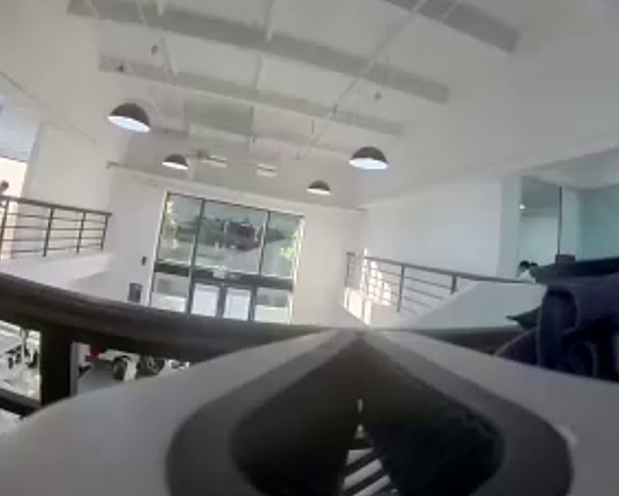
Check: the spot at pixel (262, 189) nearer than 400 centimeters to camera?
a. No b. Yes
a
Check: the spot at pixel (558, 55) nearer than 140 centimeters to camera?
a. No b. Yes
a
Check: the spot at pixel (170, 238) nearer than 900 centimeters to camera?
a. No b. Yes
b
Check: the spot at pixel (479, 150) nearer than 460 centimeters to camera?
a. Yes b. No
a
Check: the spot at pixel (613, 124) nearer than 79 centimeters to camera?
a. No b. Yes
a
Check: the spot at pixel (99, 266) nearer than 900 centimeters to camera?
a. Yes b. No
a
